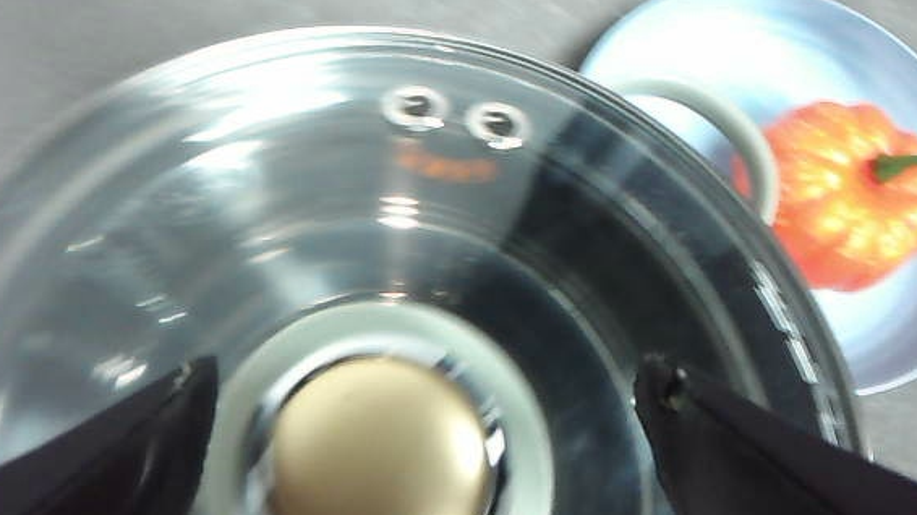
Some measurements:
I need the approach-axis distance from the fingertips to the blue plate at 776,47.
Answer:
about 27 cm
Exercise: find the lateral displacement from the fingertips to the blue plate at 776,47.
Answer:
18 cm right
